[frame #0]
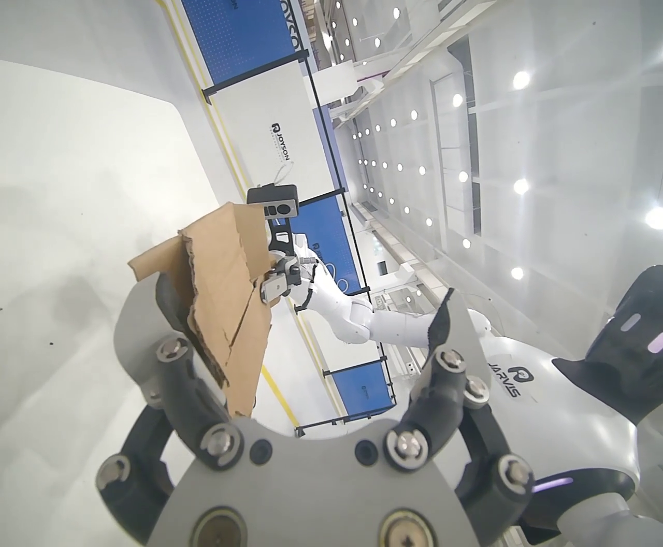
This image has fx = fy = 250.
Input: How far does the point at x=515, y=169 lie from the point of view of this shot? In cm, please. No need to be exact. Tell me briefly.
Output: Maybe 394 centimetres.
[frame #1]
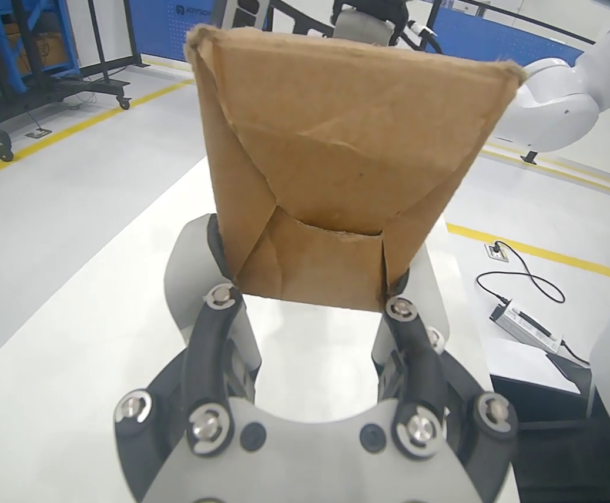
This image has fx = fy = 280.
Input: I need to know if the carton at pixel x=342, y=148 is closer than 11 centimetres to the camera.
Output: Yes
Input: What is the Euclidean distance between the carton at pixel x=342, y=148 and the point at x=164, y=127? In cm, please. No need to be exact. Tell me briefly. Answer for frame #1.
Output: Estimated: 238 centimetres.
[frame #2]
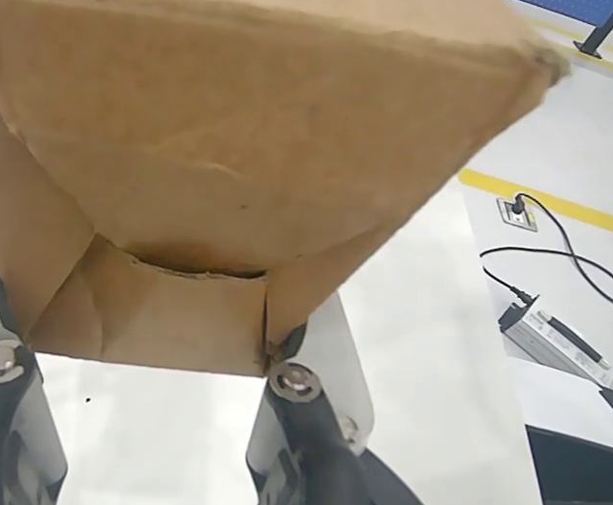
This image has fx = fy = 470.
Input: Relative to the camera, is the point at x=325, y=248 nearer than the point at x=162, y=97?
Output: No
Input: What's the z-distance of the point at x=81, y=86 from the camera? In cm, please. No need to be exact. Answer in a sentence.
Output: That's 6 centimetres.
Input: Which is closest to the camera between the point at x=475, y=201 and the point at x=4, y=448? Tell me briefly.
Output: Looks like the point at x=4, y=448.
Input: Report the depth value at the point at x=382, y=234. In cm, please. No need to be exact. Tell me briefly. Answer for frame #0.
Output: Roughly 741 centimetres.
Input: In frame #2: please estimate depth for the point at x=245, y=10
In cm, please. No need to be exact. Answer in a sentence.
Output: Its depth is about 6 centimetres.
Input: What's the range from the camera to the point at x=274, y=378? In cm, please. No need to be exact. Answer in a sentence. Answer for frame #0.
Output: The point at x=274, y=378 sits about 225 centimetres away.
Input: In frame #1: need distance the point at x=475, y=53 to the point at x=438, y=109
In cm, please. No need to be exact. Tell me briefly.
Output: Best guess: 299 centimetres.
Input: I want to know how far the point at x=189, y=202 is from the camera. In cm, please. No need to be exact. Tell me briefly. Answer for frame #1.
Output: Looks like 53 centimetres.
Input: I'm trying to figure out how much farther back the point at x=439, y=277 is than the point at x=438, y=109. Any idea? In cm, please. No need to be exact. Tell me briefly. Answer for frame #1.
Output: Roughly 45 centimetres.
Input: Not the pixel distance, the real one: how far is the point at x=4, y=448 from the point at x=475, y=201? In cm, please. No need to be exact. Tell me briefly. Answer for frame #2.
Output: Best guess: 179 centimetres.
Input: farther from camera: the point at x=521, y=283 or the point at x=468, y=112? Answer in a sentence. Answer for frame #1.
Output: The point at x=521, y=283 is the farther one.
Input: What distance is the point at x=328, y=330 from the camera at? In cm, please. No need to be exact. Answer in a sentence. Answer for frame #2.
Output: I'd say 11 centimetres.
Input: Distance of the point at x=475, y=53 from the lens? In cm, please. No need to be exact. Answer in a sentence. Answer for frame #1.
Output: It's 215 centimetres away.
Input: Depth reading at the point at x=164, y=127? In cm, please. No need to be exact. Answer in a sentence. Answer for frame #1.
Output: I'd say 203 centimetres.
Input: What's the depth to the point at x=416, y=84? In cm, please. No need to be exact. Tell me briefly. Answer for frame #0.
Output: Roughly 537 centimetres from the viewpoint.
